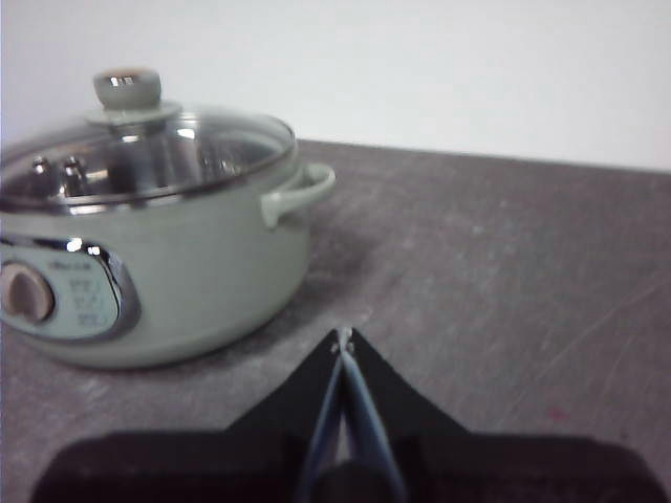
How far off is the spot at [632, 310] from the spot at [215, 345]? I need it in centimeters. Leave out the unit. 33.5
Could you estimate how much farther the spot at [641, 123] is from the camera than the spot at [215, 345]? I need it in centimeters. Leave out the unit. 32.5
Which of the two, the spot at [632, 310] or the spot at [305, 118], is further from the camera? spot at [305, 118]
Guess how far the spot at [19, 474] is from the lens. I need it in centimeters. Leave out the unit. 27.2
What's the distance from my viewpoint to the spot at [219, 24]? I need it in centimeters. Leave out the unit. 83.0
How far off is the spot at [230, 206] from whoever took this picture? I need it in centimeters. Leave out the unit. 30.4
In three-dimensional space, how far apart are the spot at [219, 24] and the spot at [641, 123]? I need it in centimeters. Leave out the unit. 68.9
